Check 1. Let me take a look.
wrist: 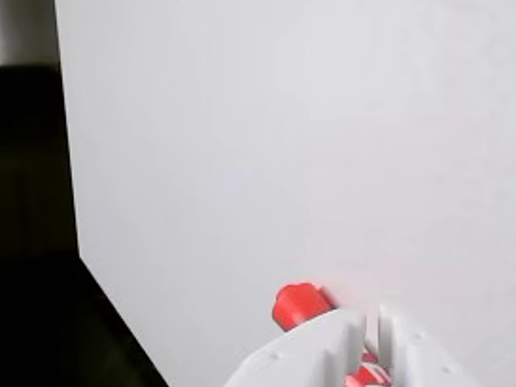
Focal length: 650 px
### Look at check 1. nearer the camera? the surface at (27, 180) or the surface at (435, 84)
The surface at (435, 84).

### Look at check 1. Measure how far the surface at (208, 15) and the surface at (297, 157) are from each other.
59 mm.

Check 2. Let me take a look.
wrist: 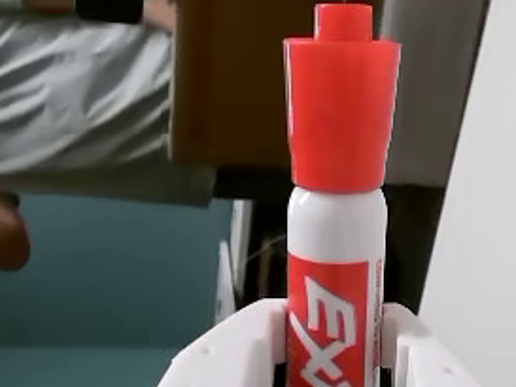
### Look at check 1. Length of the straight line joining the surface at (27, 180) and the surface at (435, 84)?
4547 mm.

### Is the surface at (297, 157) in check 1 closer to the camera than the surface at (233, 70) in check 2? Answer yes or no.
Yes.

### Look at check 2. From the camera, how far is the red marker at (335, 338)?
137 mm.

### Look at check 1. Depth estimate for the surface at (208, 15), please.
216 mm.

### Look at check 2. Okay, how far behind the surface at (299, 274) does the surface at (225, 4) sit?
739 mm.

